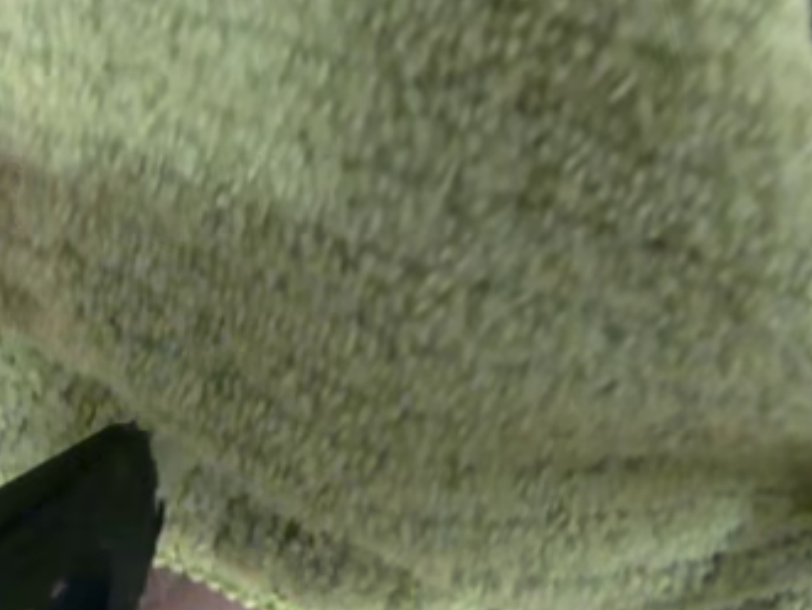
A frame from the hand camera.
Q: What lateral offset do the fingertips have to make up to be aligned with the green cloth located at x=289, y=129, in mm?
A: left 18 mm
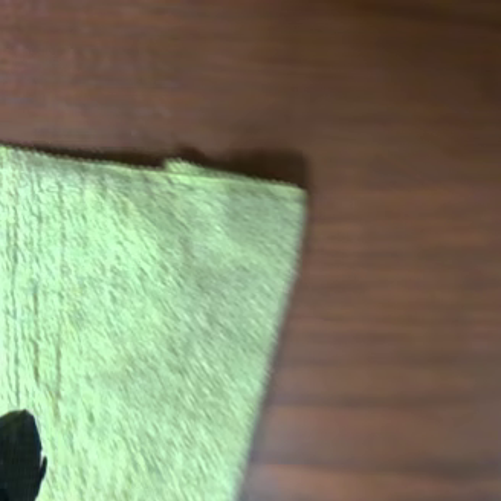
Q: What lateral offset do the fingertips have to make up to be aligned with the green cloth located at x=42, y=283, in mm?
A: left 86 mm
